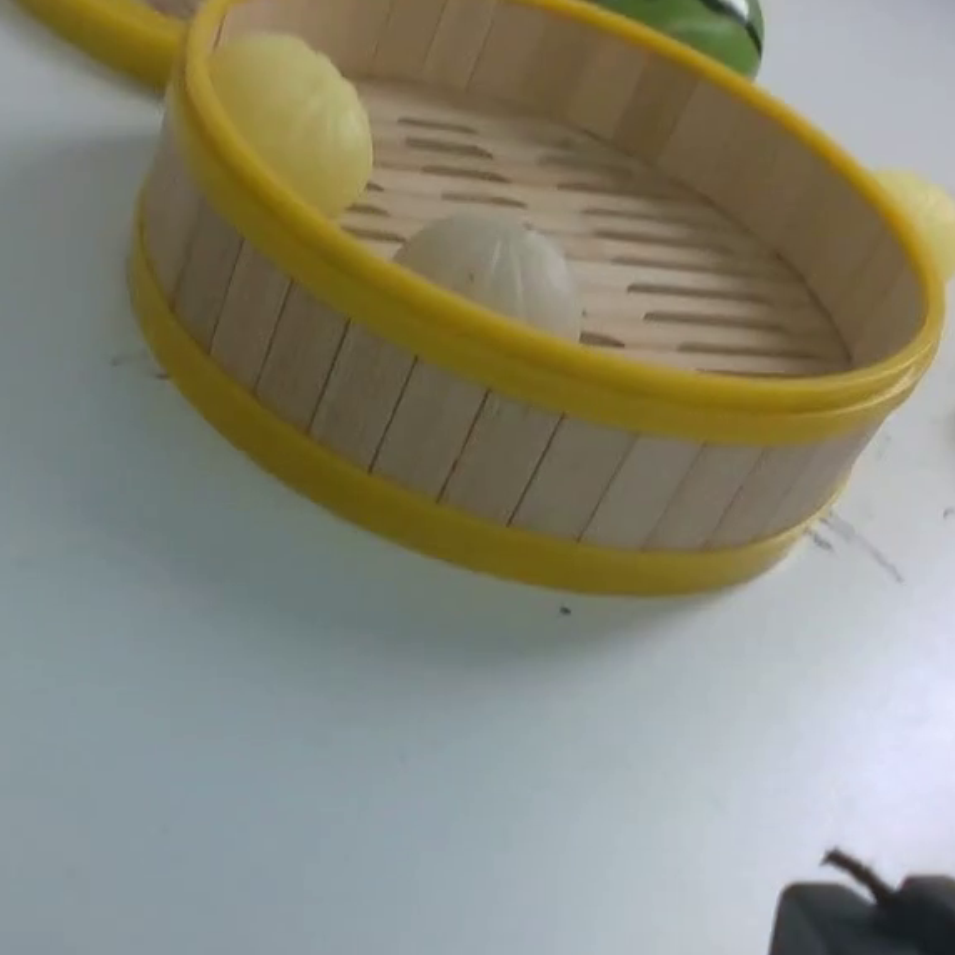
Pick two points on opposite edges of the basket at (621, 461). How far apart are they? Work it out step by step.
Real size ~ 19.6 cm
Edges: (160, 140), (876, 426)
Apparent size = sqrt((876 - 160)**2 + (426 - 140)**2) = 771 px
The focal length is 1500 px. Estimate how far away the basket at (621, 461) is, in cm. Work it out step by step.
Depth = focal length * real size / apparent size = 1500 * 19.6 / 771 = 38.1 cm
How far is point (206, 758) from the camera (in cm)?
31.2
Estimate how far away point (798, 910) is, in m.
0.110
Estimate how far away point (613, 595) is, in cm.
38.9
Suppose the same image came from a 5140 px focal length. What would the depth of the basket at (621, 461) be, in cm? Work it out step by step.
Depth = focal length * real size / apparent size = 5140 * 19.6 / 771 = 130.7 cm
